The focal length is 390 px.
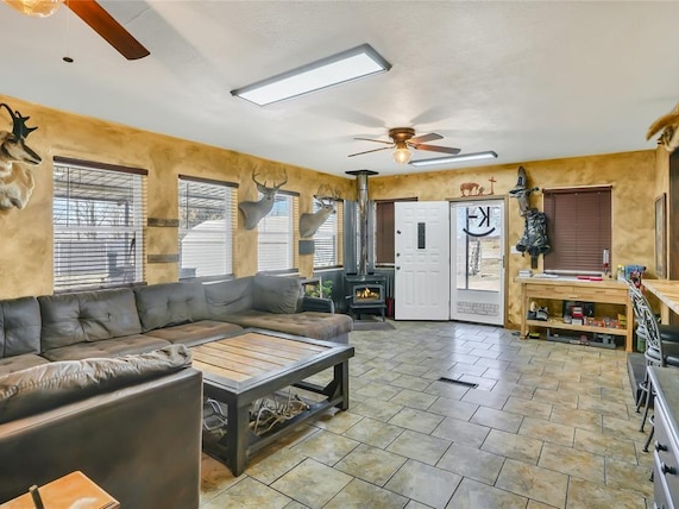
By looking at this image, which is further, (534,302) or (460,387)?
(534,302)

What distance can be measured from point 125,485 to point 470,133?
425cm

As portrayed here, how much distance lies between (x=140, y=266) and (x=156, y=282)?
0.23 metres

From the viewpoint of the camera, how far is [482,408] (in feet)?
10.5

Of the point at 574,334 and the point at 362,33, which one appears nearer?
the point at 362,33

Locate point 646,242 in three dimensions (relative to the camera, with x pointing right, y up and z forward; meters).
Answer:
(4.06, 0.16, 5.05)

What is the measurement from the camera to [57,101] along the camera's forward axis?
338cm

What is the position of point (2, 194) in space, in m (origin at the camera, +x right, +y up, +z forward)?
(-2.70, 0.48, 3.16)

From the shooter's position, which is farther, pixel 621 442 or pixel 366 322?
pixel 366 322

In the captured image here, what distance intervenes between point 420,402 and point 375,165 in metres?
4.00

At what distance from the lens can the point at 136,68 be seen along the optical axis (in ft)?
8.83

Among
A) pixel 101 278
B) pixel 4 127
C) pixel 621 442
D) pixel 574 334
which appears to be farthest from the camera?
pixel 574 334

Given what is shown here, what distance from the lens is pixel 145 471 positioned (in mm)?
1640

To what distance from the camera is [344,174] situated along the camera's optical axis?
23.0 feet

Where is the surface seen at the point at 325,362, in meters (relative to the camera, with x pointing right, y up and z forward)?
(-0.11, -0.82, 2.94)

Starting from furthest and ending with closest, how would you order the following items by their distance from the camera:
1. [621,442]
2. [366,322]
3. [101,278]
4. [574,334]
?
[366,322]
[574,334]
[101,278]
[621,442]

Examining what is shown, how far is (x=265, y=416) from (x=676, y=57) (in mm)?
3742

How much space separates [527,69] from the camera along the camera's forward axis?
2.67 meters

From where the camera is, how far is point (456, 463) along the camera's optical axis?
2413mm

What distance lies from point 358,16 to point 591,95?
2.26 metres

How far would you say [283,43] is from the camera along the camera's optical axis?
232cm

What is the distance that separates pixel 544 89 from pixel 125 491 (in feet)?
12.0

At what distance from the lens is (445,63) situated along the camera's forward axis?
102 inches
